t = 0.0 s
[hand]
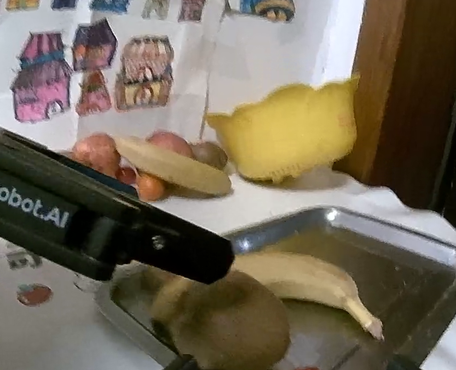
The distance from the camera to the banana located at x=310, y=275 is 27.6 cm.
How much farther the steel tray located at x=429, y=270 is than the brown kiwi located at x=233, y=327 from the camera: 15.0 cm.
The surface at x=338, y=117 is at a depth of 48.3 cm.
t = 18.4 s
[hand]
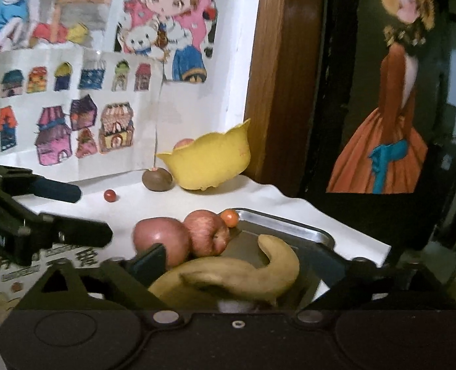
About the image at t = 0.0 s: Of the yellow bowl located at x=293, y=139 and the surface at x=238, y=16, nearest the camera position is the yellow bowl located at x=293, y=139.
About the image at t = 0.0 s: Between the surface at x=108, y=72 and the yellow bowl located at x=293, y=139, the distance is 25.6 cm.
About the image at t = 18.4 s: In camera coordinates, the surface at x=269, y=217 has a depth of 43.2 cm.
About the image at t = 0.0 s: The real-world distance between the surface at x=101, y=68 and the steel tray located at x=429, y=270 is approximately 45.1 cm.
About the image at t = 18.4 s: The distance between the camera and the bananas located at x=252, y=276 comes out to 25.8 cm.
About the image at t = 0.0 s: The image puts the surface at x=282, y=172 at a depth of 50.8 cm.
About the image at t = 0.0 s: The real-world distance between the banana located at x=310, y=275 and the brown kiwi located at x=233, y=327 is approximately 10.2 cm.
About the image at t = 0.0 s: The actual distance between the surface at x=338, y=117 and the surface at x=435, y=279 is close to 23.5 cm.
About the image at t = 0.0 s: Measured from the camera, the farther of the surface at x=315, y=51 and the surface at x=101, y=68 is the surface at x=315, y=51.
